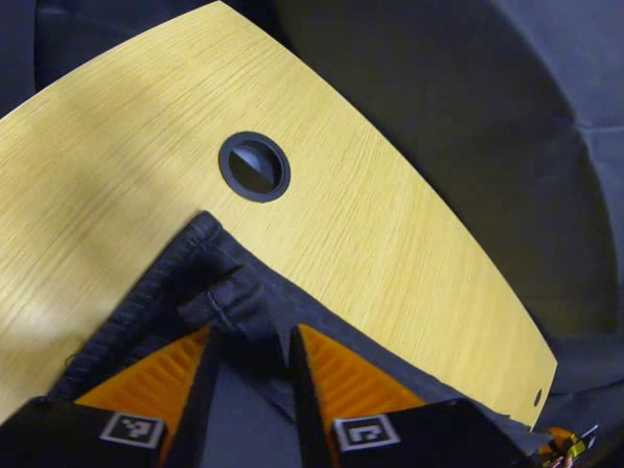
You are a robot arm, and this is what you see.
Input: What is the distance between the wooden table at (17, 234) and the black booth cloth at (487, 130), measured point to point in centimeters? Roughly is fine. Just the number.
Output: 36
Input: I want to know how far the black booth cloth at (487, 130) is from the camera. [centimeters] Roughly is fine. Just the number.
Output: 26
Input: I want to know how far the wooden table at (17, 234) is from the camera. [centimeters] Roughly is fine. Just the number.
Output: 12
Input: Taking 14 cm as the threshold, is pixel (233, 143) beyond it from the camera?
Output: yes
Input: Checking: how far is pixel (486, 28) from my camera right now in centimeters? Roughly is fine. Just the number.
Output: 18
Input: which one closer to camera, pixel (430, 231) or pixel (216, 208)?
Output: pixel (216, 208)
